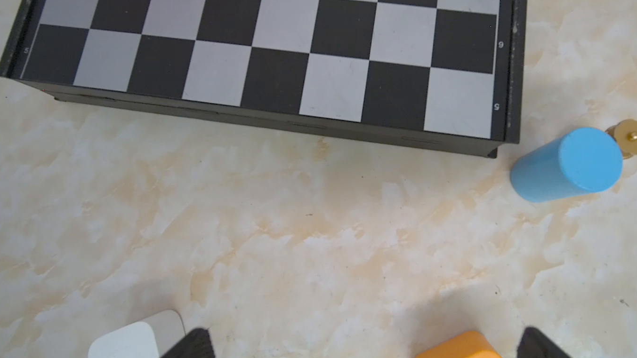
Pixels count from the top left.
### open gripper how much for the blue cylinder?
28 mm.

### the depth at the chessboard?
192 mm.

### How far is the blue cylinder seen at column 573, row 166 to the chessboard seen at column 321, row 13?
157 mm.

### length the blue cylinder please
58 mm.

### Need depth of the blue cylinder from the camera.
147 mm.

